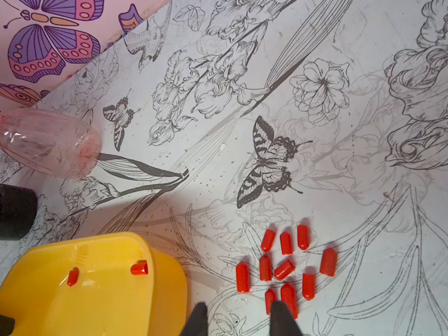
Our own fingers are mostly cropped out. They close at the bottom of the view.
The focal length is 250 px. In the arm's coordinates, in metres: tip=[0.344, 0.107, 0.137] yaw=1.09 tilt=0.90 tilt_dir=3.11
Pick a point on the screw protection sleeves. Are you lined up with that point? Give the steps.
Screw protection sleeves: pixel (285, 267)
Spot straight below the gripper: (317, 289)
Offset right in the picture ≈ -0.025 m
Offset up in the picture ≈ 0.015 m
Picture right, in the arm's axes = (cos(yaw), sin(yaw)) = (cos(1.09), sin(1.09)) = (0.462, 0.887)
Picture up, in the arm's axes = (-sin(yaw), cos(yaw)) = (-0.887, 0.462)
Move = offset right × picture right + offset up × picture up = -0.025 × (0.462, 0.887) + 0.015 × (-0.887, 0.462) = (-0.025, -0.015) m
Target = tip + move = (0.344, 0.107) + (-0.025, -0.015) = (0.319, 0.092) m
Distance to move = √((-0.025)² + (-0.015)²) = 0.029 m
Lined up (within 0.02 m)? 0.029 ≥ 0.02, so no
